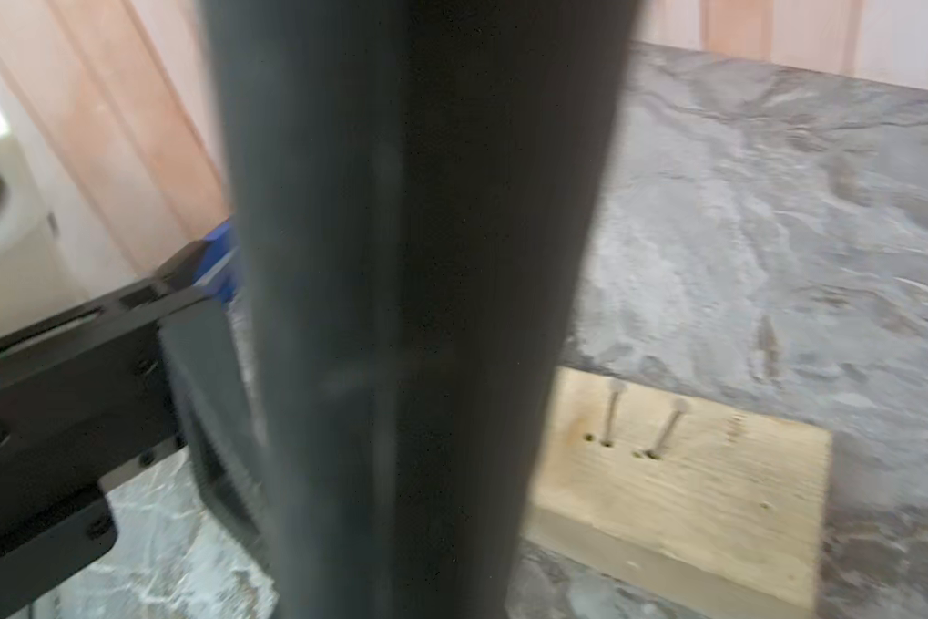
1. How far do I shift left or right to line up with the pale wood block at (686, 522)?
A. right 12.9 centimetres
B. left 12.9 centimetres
A.
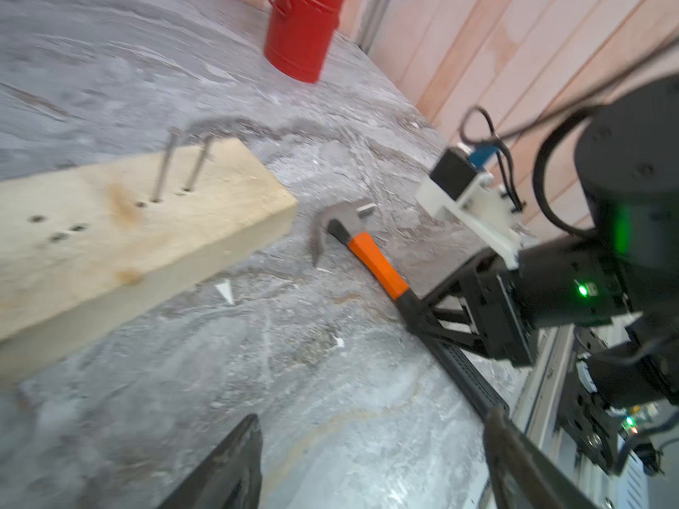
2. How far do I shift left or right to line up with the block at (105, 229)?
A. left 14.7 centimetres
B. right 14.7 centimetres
A.
